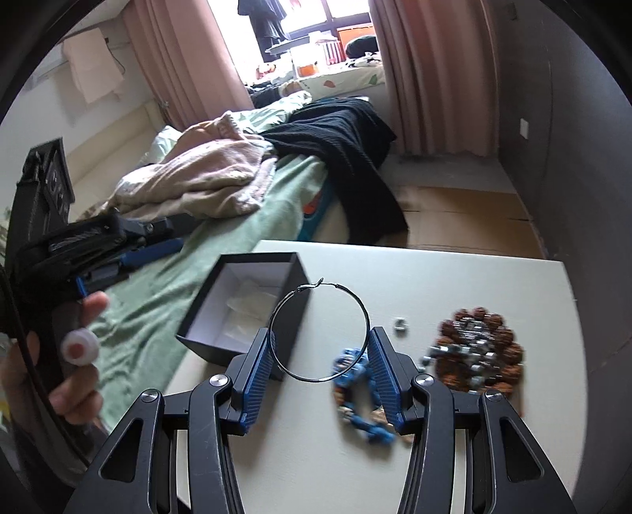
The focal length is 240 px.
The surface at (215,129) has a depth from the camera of 58.0 cm.
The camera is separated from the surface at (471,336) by 16.9 cm.
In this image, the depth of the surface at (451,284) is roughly 22.8 cm.
